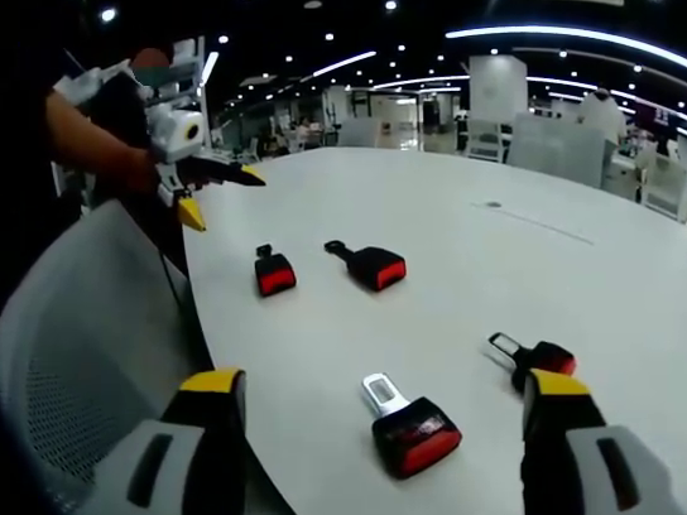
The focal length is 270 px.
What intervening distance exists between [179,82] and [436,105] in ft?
17.509

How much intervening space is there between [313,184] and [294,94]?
20.009 feet

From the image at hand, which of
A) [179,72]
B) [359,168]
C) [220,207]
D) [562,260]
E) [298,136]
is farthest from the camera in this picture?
[298,136]

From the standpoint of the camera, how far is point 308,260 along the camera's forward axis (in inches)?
16.08

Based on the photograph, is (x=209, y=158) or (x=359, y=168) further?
(x=359, y=168)

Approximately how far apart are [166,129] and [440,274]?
1.377 ft

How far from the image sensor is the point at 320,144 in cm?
533.7

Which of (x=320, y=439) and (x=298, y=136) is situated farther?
(x=298, y=136)

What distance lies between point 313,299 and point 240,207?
1.740 ft

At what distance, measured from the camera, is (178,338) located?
26.2cm

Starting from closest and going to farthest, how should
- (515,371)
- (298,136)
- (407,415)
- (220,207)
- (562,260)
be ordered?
(407,415)
(515,371)
(562,260)
(220,207)
(298,136)

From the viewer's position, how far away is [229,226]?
59.8 cm

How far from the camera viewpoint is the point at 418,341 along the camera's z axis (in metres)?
0.243

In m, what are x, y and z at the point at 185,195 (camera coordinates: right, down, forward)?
(-0.203, -0.078, 0.290)

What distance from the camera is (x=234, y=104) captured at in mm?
5252

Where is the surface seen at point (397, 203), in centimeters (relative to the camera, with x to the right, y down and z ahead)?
(12.2, -12.4, 59.7)

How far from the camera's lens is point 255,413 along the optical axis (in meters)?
0.190

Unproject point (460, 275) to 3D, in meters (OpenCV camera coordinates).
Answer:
(0.152, 0.024, 0.325)

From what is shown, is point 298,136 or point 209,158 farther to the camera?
point 298,136

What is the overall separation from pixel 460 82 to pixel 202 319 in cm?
663.3

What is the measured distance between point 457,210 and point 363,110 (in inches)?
247.18

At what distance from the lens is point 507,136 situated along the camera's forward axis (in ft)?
8.297

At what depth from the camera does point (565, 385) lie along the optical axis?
6.7cm
